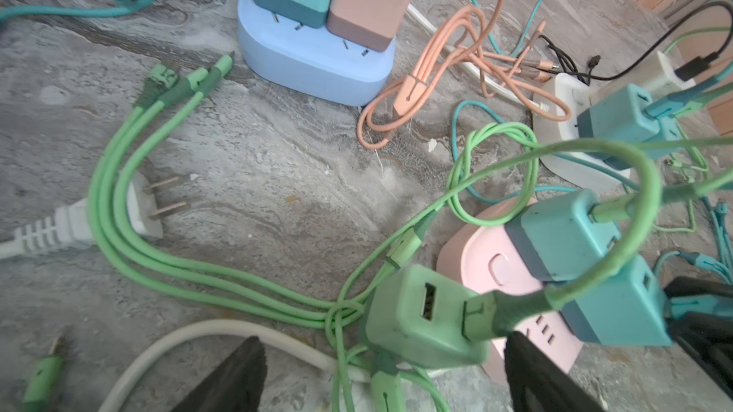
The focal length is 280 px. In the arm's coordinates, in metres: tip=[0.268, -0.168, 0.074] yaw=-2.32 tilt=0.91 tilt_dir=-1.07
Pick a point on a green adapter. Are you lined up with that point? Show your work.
Green adapter: pixel (412, 321)
Spot straight below the gripper: (341, 336)
Gap right in the picture: about 0.010 m
Gap up in the picture: about 0.008 m
Picture right, in the arm's axes = (cos(yaw), sin(yaw)) = (cos(-2.32), sin(-2.32)) = (-0.681, -0.732)
Picture up, in the arm's axes = (-sin(yaw), cos(yaw)) = (0.732, -0.681)
Move = gap right * picture right + gap up * picture up = 0.010 * (-0.681, -0.732) + 0.008 * (0.732, -0.681) = (-0.001, -0.013) m
Goal = tip + move = (0.268, -0.168) + (-0.001, -0.013) = (0.267, -0.181) m
Distance to move = sqrt((-0.001)^2 + (-0.013)^2) = 0.013 m
Lined up (within 0.02 m)? 0.013 < 0.02, so yes
